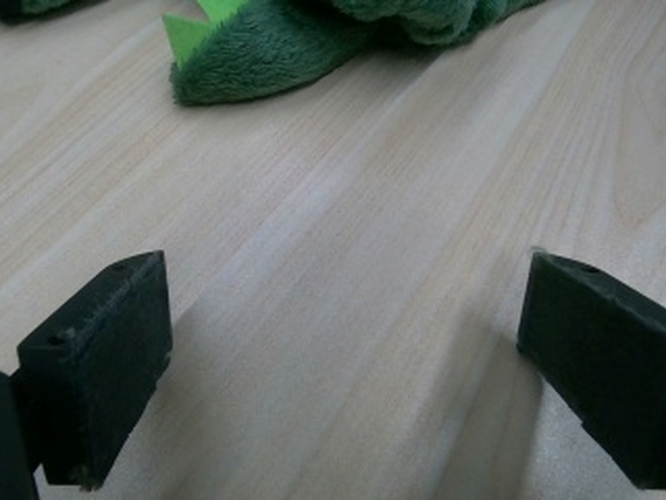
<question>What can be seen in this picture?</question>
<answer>Green plush item, wood-grain surface, two black gripper fingers.</answer>
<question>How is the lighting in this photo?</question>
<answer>The light is soft and rather dim, with faint shadows near the gripper.</answer>
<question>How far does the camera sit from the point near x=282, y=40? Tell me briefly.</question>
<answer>Roughly 5.2 inches from the viewpoint.</answer>
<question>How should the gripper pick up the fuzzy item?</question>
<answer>Pinch it gently; it's soft.</answer>
